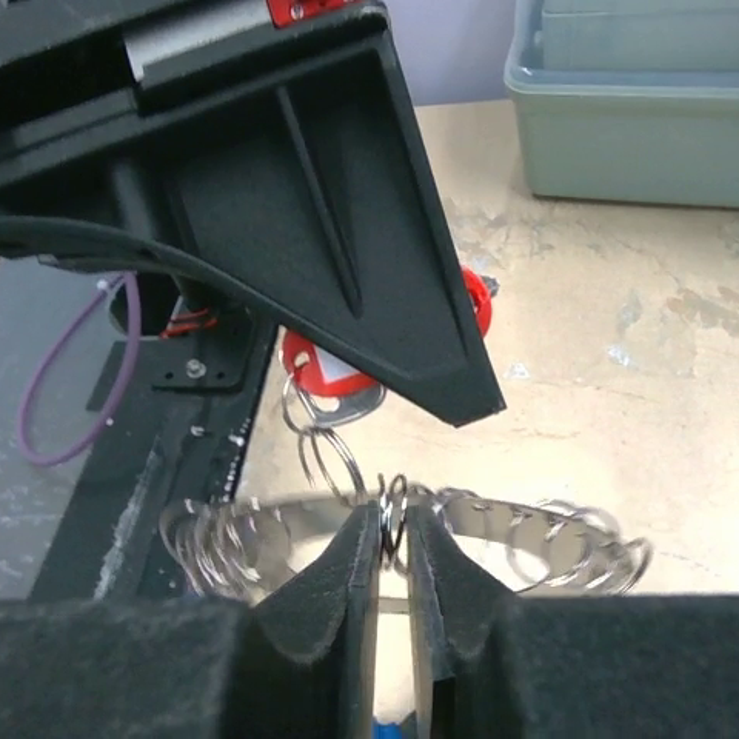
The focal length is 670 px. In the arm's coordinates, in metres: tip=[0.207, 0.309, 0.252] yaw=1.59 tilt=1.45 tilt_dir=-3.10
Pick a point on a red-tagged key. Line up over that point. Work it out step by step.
Red-tagged key: pixel (324, 376)
Spot straight below the gripper: (459, 708)
Error right in the picture ~ -0.014 m
Error up in the picture ~ 0.023 m
Picture right, in the arm's axes = (cos(yaw), sin(yaw)) = (cos(1.59), sin(1.59)) = (-0.019, 1.000)
Picture up, in the arm's axes = (-sin(yaw), cos(yaw)) = (-1.000, -0.019)
Move = error right * picture right + error up * picture up = -0.014 * (-0.019, 1.000) + 0.023 * (-1.000, -0.019) = (-0.023, -0.014) m
New position = tip + move = (0.207, 0.309) + (-0.023, -0.014) = (0.184, 0.295) m
Length of the move = sqrt((-0.023)**2 + (-0.014)**2) = 0.027 m
Already lined up (within 0.02 m)? 0.027 >= 0.02, so no
